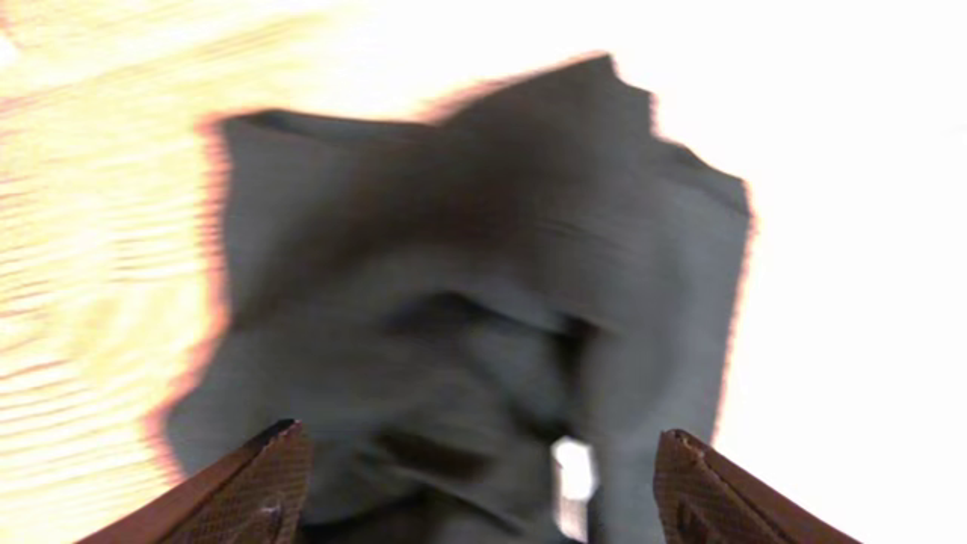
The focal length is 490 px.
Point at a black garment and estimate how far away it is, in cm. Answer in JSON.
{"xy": [485, 259], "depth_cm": 20.6}
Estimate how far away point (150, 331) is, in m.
0.221
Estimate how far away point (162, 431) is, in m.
0.231
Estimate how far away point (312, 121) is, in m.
0.200
